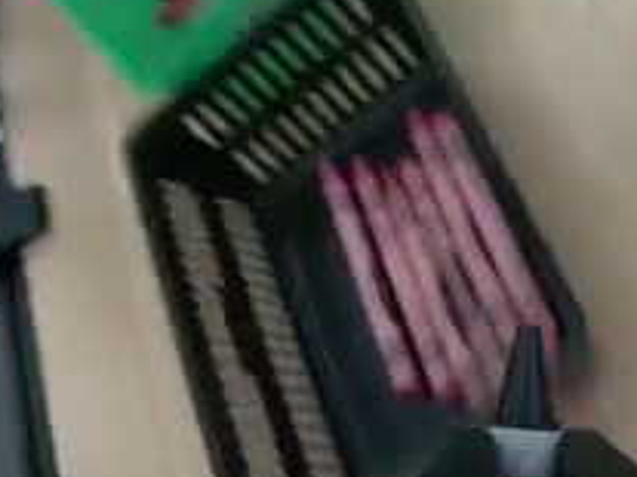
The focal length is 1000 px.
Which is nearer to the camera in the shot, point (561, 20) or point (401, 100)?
point (561, 20)

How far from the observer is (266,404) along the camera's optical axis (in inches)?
11.88

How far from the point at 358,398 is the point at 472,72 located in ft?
0.377

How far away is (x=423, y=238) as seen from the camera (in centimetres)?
31.3

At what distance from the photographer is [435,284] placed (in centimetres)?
30.5

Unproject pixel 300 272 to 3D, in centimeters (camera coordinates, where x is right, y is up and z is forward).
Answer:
(-0.5, -1.2, 34.8)

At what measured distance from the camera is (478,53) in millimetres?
337

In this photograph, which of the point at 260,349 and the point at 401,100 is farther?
the point at 401,100

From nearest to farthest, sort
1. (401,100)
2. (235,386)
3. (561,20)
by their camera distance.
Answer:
1. (235,386)
2. (561,20)
3. (401,100)

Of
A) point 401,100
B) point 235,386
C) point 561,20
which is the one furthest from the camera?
point 401,100

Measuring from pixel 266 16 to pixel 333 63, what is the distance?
0.029 m

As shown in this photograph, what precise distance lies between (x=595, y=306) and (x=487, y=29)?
0.109m

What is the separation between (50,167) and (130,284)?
0.292 ft

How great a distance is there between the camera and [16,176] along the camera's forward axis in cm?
47.9

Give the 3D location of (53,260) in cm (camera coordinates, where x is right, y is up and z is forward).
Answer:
(-11.1, -1.0, 44.2)

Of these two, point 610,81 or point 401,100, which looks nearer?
point 610,81

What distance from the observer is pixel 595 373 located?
273 mm

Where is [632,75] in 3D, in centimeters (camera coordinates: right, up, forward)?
(9.5, 4.9, 29.7)

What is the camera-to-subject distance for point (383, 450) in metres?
0.302

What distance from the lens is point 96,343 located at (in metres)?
0.408

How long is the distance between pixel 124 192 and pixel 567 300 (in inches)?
9.12

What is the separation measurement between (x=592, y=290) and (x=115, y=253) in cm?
21.1

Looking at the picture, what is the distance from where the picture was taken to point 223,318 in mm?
317
